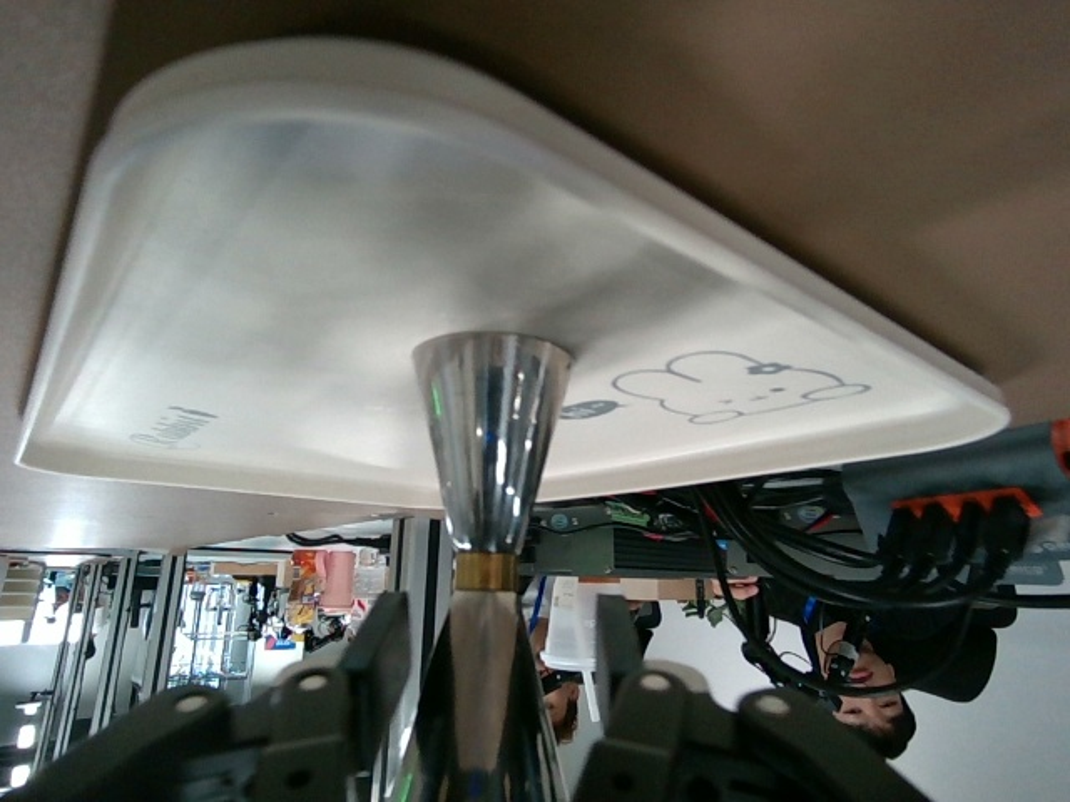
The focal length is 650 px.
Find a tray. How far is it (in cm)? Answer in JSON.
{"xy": [301, 301], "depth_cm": 12.9}
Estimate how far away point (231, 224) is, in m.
0.098
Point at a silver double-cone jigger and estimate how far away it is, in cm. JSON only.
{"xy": [492, 435], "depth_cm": 15.0}
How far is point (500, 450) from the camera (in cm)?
15.0
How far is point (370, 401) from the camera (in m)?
0.204
